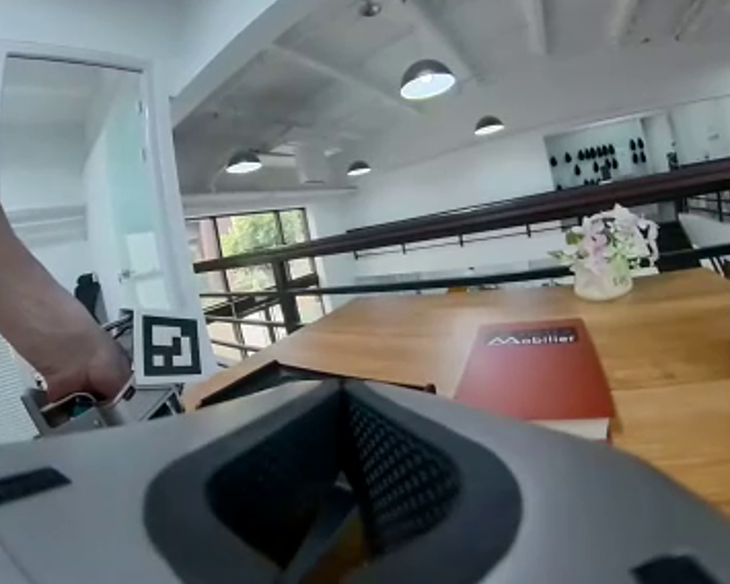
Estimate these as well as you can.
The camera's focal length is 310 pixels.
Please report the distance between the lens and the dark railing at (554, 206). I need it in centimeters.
80.8 cm

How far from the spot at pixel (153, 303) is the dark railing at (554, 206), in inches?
92.5 in

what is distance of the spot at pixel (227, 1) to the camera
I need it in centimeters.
118.9 cm

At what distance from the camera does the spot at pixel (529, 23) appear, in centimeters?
316.7 cm

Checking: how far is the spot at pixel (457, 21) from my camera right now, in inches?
122.5 in

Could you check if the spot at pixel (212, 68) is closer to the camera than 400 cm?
Yes

